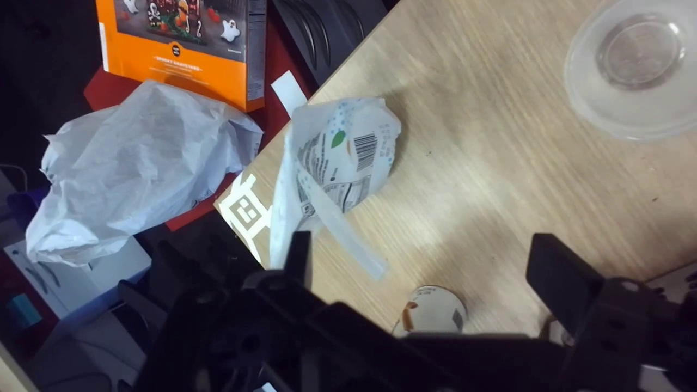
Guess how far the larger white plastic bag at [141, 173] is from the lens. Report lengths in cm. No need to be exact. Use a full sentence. The camera sees the larger white plastic bag at [141, 173] at a depth of 62 cm.
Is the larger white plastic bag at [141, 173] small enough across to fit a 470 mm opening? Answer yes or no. yes
